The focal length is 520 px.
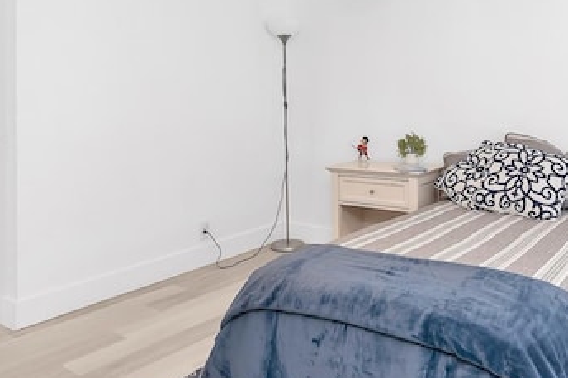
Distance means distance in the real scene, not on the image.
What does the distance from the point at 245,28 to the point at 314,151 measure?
3.77 ft

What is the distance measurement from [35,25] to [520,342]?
2.74 m

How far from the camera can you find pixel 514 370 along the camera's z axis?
134 cm

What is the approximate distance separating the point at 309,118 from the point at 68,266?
220cm

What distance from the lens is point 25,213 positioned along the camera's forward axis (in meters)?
2.89

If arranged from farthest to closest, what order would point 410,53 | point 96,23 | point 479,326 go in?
point 410,53 > point 96,23 > point 479,326

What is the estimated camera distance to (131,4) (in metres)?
3.23

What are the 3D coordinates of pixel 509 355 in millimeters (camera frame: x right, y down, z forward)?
(578, 422, 1352)

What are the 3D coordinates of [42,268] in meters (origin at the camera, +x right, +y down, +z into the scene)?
(-1.31, 0.42, 2.98)

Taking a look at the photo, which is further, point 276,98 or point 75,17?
point 276,98

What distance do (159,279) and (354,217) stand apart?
56.1 inches

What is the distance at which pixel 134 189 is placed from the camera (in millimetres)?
3391

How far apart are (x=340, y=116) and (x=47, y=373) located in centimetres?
270

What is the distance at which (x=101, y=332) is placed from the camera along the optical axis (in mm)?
2840

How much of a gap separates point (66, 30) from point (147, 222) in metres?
1.27

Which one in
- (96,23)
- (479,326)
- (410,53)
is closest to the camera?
(479,326)

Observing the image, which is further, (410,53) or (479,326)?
(410,53)

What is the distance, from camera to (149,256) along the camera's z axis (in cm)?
352

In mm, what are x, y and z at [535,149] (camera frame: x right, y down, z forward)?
(1473, -235, 2977)

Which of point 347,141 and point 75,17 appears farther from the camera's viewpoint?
point 347,141

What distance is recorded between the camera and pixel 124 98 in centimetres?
327

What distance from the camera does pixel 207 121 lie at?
3.82 m

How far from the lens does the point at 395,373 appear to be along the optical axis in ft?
5.00
